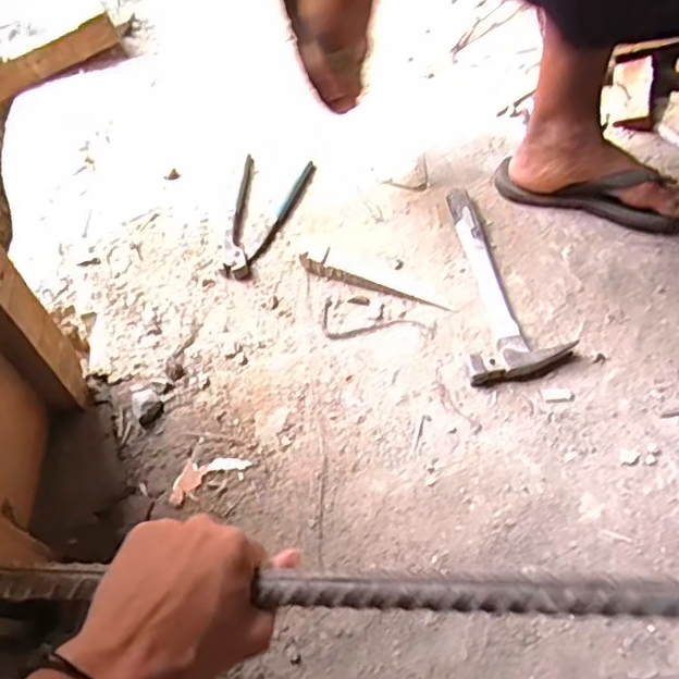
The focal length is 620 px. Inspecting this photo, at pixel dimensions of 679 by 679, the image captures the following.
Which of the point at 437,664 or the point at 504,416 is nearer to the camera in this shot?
the point at 437,664

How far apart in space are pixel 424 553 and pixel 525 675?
5.29 inches

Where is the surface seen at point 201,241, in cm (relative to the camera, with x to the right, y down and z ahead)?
(-18.9, -13.5, 85.8)

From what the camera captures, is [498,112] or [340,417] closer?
[340,417]

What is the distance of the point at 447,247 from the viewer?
83.0cm

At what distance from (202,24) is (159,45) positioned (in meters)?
0.097

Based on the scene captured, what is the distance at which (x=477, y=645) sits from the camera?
1.858ft

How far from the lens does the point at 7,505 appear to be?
0.580 meters

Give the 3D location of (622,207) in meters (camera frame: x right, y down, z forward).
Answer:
(0.366, -0.171, 0.807)

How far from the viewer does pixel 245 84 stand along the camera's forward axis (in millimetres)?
1037

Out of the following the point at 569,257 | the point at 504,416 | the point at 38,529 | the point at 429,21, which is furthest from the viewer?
the point at 429,21

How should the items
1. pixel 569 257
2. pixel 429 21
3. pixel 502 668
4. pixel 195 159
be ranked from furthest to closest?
pixel 429 21 > pixel 195 159 > pixel 569 257 > pixel 502 668

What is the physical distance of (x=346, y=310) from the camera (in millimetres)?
777

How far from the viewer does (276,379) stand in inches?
28.71

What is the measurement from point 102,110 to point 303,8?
477 mm

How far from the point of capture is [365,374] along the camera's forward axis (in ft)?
2.403

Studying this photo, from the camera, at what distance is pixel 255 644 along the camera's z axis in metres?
0.357

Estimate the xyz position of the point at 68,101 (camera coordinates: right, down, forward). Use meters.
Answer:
(-0.434, -0.380, 0.998)

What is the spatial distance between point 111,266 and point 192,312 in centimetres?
14.4

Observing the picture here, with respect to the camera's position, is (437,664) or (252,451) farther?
(252,451)

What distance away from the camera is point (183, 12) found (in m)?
1.182

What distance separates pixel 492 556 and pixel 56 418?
495 mm

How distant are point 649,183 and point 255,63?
662mm
